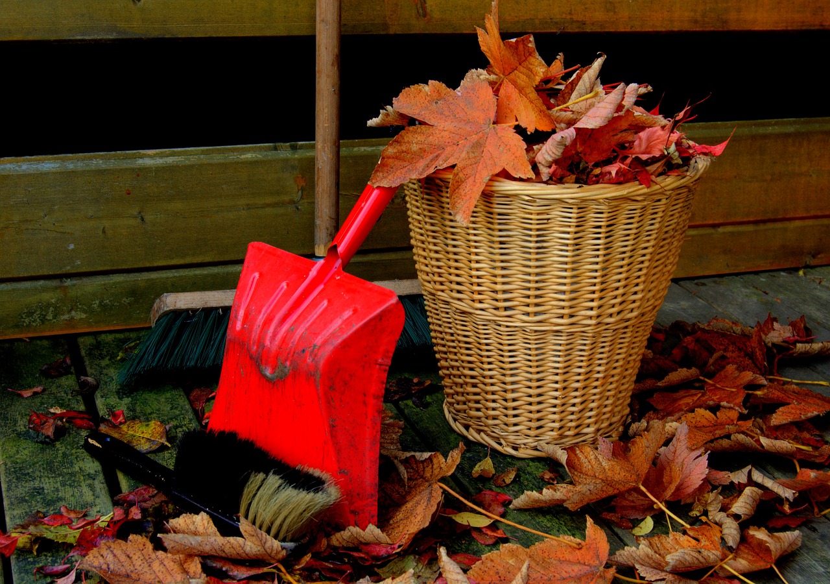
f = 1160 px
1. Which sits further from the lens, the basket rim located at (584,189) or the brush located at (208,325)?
brush
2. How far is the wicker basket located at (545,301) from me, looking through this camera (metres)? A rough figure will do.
1.3
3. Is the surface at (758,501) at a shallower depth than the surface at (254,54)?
yes
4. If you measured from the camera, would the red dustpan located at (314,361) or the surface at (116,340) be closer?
red dustpan located at (314,361)
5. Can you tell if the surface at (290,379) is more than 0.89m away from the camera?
yes
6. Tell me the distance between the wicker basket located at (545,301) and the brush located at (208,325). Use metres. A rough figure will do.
0.5
